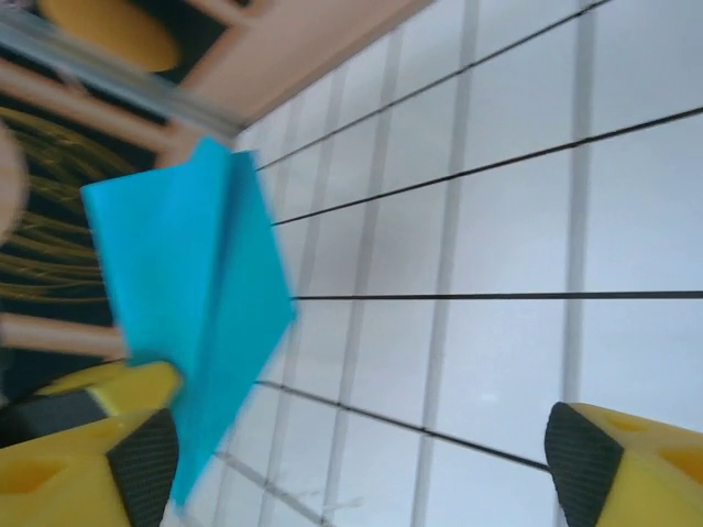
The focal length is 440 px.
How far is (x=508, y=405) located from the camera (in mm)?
271

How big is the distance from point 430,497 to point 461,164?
251 millimetres

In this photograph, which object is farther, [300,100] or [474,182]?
[300,100]

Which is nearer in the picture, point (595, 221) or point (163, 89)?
point (595, 221)

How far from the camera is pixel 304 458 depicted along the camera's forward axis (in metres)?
0.413

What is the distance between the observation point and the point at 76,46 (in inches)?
25.68

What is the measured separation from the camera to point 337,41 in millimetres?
553

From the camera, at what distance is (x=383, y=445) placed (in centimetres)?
34.1

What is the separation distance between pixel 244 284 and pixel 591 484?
19.1 centimetres

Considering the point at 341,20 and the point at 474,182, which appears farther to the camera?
the point at 341,20

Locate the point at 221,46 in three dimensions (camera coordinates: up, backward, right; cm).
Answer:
(30.6, -61.3, -18.3)

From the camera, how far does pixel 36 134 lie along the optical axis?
0.643 meters

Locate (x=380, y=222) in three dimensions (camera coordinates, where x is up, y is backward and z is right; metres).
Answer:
(0.038, -0.413, 0.027)

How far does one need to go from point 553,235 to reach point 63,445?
27.4 centimetres

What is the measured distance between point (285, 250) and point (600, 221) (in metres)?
0.366

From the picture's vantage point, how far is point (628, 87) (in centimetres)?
26.2

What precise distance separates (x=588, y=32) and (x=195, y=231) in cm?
28.6

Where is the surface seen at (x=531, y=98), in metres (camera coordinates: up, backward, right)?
(0.120, -0.315, 0.131)

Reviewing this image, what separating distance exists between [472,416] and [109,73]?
0.733 m

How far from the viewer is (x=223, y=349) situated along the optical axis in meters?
0.235

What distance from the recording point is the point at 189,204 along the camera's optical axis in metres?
0.224

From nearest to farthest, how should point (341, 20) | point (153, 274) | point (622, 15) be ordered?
point (153, 274) → point (622, 15) → point (341, 20)

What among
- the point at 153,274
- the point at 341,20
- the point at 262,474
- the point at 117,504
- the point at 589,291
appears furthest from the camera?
the point at 341,20
